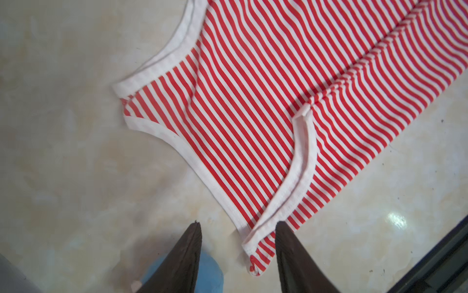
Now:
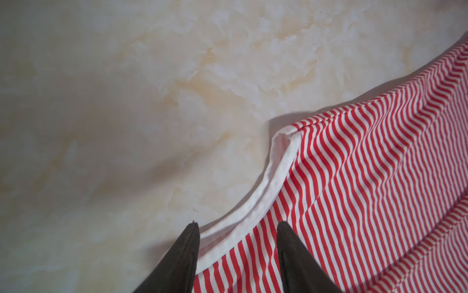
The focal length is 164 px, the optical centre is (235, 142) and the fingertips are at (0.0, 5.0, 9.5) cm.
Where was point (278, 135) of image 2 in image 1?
out of view
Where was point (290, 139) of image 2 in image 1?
out of view
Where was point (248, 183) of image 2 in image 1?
[177, 14]
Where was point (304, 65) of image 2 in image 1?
out of view
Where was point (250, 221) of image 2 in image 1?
[186, 45]
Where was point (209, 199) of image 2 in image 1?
[147, 37]
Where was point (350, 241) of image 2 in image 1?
[297, 43]
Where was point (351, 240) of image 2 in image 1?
[299, 42]
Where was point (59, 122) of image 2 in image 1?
out of view
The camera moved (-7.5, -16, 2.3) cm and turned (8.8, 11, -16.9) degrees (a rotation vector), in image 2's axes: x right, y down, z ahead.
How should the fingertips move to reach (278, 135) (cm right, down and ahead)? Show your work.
In image 1: out of view, so can't triangulate
Depth by eye ≈ 16.1 cm
Right of the camera = (x - centre x) * depth / focal length = (278 - 235) * 16.1 / 164 = 4.2 cm
Down from the camera = (y - centre y) * depth / focal length = (135 - 142) * 16.1 / 164 = -0.7 cm
From the fingertips = (right, down, depth) - fingertips = (4.2, -0.7, 16.1) - (0.0, 5.0, 9.5) = (4.2, -5.7, 6.6) cm
Between the fingers? no
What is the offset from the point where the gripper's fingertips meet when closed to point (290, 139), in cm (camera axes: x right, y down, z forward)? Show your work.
In image 1: out of view, so can't triangulate
Depth by eye ≈ 15.5 cm
Right of the camera = (x - centre x) * depth / focal length = (290 - 235) * 15.5 / 164 = 5.2 cm
Down from the camera = (y - centre y) * depth / focal length = (139 - 142) * 15.5 / 164 = -0.3 cm
From the fingertips = (right, down, depth) - fingertips = (5.2, -0.3, 15.5) - (0.0, 5.0, 9.5) = (5.2, -5.3, 6.0) cm
Between the fingers? no
